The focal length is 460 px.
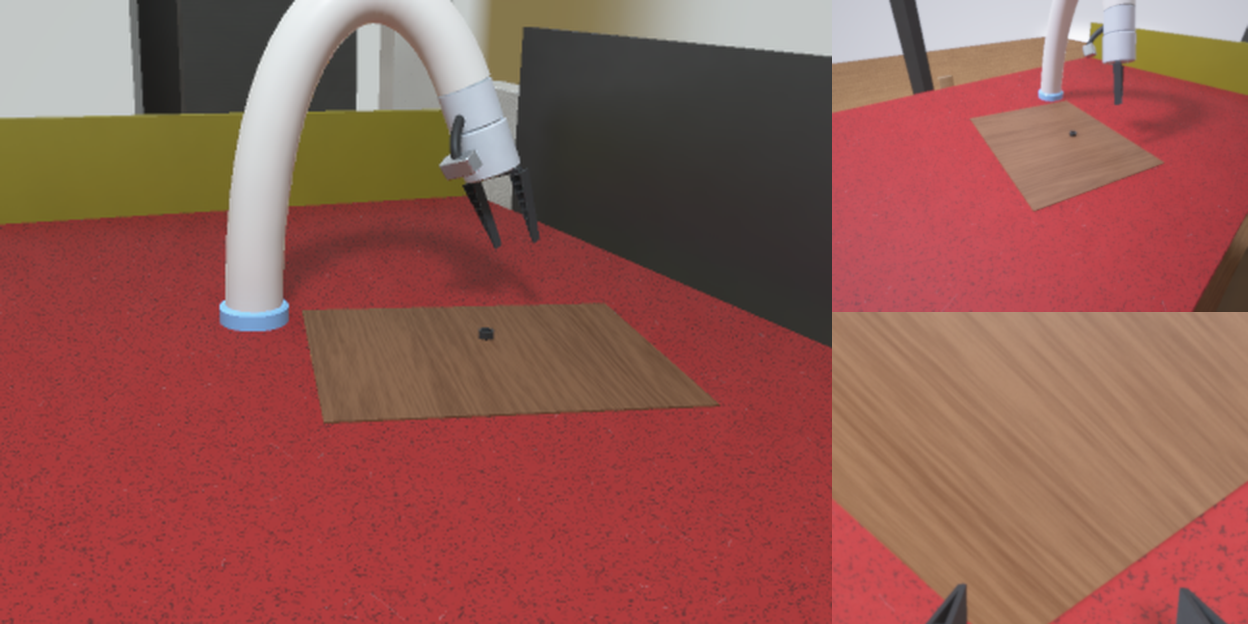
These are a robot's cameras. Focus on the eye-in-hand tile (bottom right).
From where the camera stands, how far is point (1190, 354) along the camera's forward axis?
0.19 meters

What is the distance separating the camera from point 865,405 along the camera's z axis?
249mm

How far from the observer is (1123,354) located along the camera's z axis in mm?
196

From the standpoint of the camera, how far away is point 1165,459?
0.21 metres

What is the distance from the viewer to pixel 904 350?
0.23 metres

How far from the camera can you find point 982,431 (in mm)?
232

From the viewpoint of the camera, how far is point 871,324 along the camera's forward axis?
229 millimetres

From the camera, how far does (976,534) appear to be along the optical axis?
0.26 metres

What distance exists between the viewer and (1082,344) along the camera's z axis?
0.20 metres
